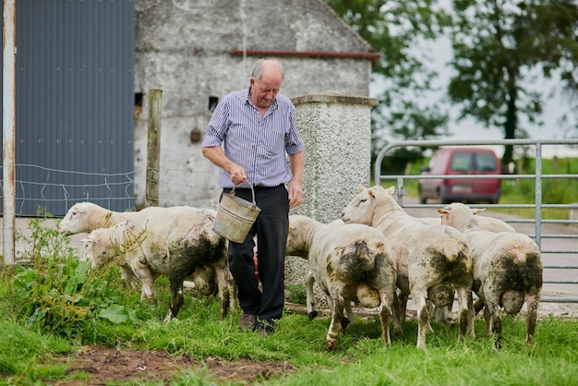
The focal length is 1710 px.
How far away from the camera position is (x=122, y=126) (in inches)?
1229

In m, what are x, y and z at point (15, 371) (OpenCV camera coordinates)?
(-1.80, 1.17, 11.24)

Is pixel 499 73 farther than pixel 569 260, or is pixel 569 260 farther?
pixel 499 73

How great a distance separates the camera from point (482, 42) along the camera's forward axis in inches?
2867

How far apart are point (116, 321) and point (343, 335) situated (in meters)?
2.20

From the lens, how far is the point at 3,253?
18906 millimetres

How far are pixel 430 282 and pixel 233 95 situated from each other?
8.54ft

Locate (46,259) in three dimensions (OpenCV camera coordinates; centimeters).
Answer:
(-214, 59, 1512)

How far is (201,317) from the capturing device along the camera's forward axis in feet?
50.9

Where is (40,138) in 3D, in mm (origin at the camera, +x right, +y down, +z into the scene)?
(-4370, -949, 30031)

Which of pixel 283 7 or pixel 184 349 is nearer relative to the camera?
pixel 184 349

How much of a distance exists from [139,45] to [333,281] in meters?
25.5

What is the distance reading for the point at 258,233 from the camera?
1468cm

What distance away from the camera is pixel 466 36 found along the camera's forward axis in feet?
240

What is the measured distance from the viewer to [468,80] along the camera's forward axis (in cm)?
7494

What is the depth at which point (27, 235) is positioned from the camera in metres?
23.0

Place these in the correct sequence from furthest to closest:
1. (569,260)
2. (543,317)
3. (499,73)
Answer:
(499,73)
(569,260)
(543,317)

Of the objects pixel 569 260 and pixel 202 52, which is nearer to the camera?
pixel 569 260

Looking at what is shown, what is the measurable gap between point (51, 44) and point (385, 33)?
104 feet

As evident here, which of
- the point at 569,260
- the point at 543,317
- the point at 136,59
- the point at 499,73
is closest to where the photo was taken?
the point at 543,317

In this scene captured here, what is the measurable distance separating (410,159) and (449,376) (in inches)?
2602

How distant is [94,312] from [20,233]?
21.2ft

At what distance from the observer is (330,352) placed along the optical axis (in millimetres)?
13523
